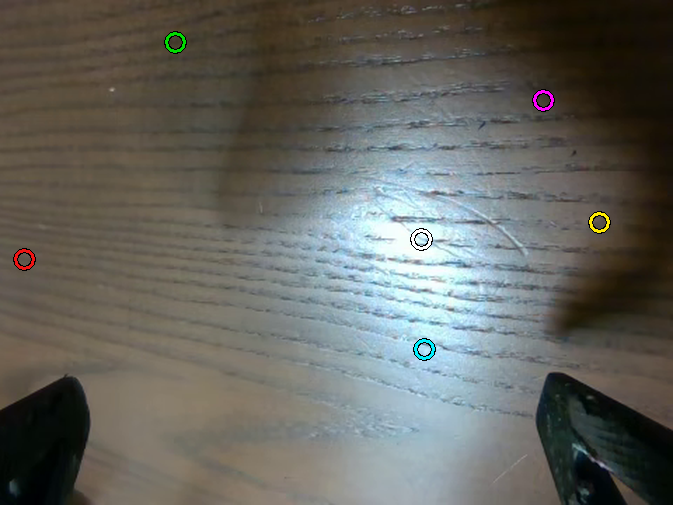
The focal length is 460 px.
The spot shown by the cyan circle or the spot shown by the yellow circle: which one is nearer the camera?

the spot shown by the yellow circle

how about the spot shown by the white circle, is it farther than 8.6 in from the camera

no

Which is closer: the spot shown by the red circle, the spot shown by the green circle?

the spot shown by the green circle

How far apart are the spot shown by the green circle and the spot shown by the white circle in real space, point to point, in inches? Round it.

about 3 in

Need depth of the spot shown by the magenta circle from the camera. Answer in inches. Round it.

about 3 in

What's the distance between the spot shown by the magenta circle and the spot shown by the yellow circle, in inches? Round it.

about 1 in

